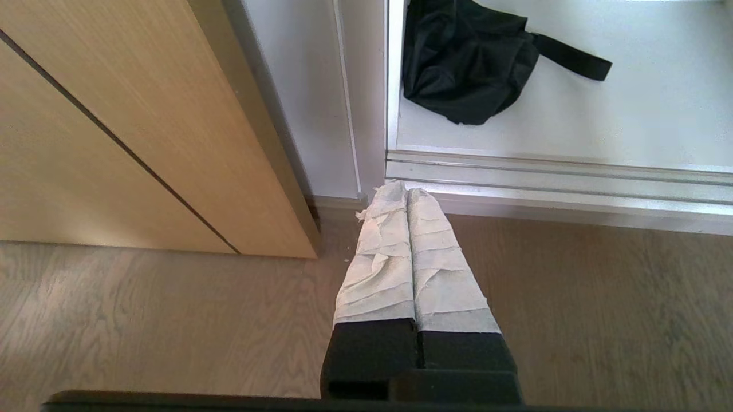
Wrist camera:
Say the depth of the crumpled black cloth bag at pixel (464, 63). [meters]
0.752 m.
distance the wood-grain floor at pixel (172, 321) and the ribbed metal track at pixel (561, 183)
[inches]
They're about 31.5 in apart.
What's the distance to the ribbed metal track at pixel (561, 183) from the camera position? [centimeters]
It's 73.3 cm away.
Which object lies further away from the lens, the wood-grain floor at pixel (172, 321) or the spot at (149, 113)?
Looks like the wood-grain floor at pixel (172, 321).
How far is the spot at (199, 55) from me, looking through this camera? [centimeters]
28.1 cm from the camera.
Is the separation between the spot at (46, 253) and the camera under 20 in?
No.
